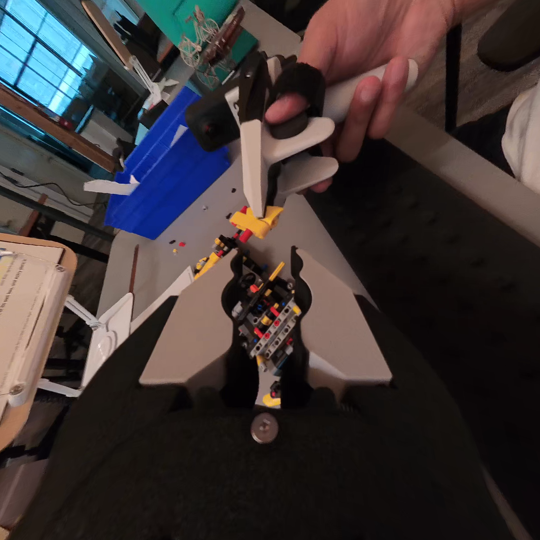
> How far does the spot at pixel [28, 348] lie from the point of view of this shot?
0.31 m
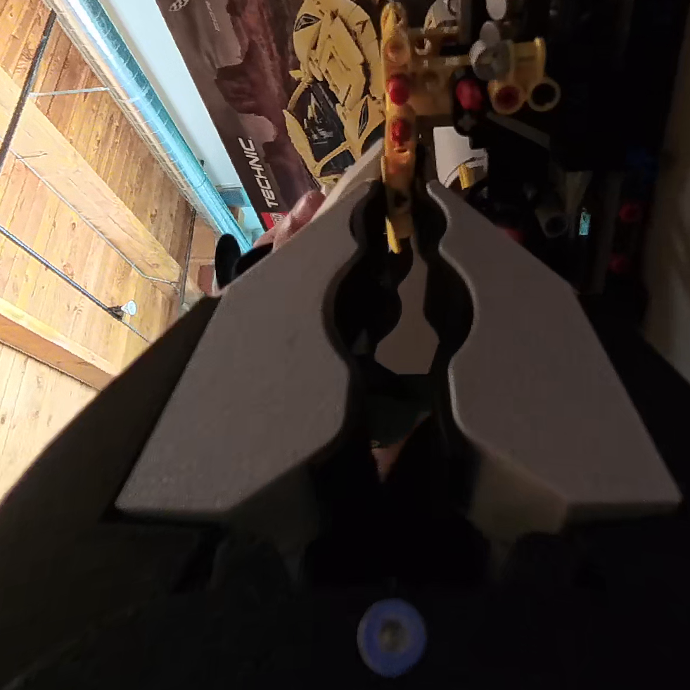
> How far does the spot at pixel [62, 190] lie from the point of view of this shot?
4.42 m
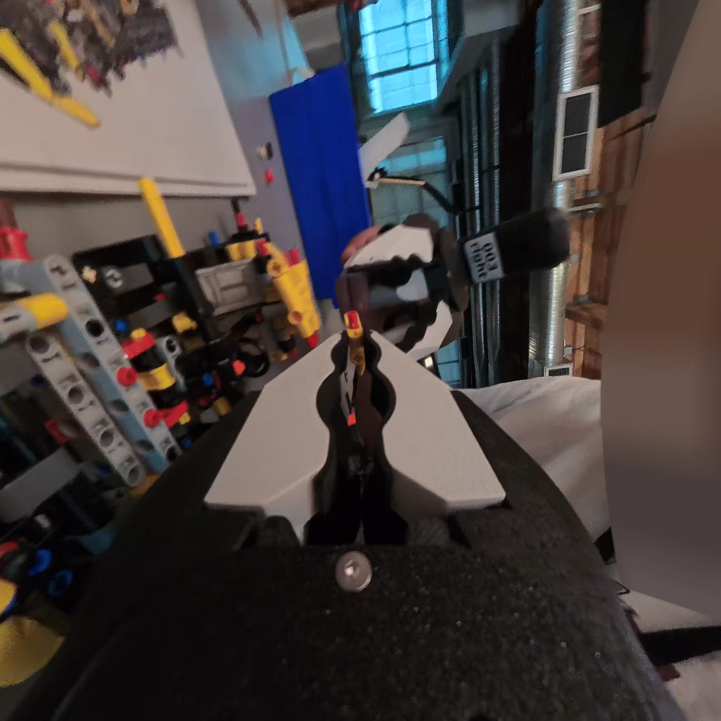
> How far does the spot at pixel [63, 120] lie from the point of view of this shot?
0.11 m
